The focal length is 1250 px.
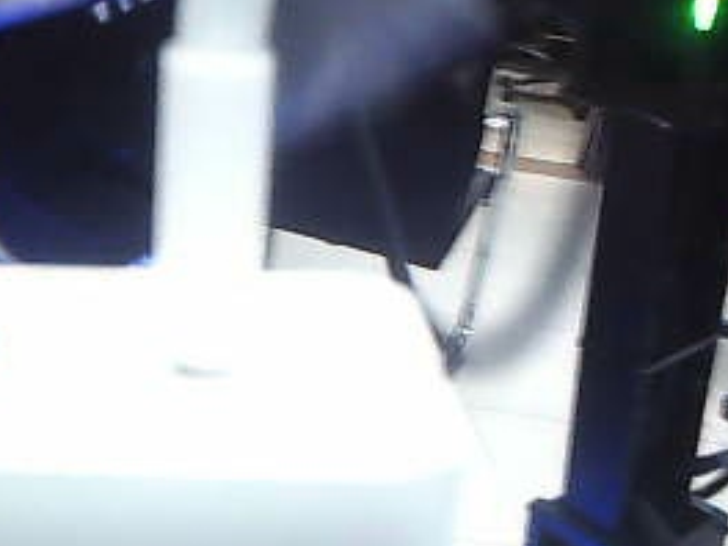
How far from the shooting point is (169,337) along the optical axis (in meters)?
0.072

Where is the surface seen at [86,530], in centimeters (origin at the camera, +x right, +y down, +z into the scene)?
(-1.4, 1.3, 6.0)

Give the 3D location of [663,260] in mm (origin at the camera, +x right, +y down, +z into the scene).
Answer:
(105, -4, 463)

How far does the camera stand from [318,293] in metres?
0.083

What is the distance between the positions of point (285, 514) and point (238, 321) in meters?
0.016

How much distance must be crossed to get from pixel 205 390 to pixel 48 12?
0.133m

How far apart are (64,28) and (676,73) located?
0.280m

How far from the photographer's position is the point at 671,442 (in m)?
0.506

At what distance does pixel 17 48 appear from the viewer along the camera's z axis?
7.68 inches

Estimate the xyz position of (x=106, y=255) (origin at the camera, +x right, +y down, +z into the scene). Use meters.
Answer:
(-0.052, -0.004, 0.252)

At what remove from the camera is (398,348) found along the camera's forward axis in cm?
7.6

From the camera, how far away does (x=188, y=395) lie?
0.217 ft

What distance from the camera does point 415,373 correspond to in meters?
0.072

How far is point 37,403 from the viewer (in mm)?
64

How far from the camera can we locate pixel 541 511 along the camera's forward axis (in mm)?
547
